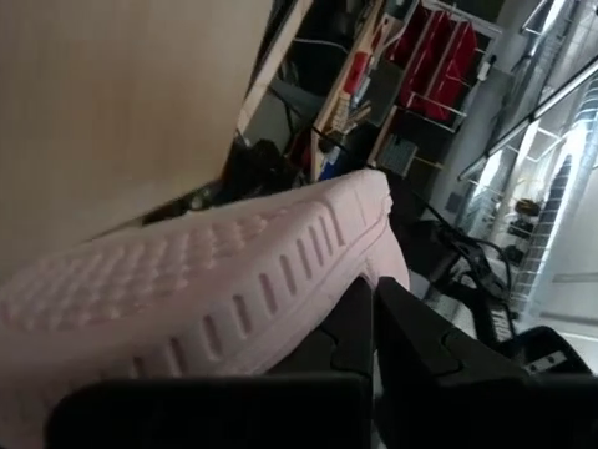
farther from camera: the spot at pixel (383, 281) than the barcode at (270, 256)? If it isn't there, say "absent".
absent
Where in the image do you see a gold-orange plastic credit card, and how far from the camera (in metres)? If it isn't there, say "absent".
absent
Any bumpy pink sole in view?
yep
